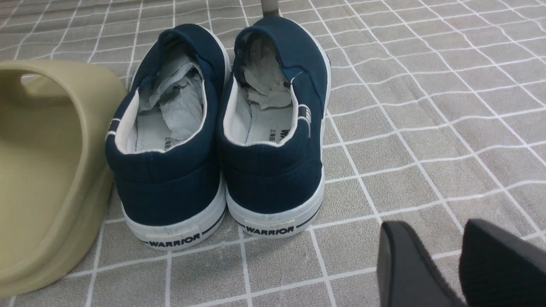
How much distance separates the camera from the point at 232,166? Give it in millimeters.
231 millimeters
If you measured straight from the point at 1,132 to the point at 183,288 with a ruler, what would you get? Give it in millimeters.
214 millimeters
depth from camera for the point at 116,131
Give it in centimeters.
23.2 centimeters
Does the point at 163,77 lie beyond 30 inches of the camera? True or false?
false
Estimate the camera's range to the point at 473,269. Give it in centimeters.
10.4 centimeters
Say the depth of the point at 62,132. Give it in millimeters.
339 millimeters
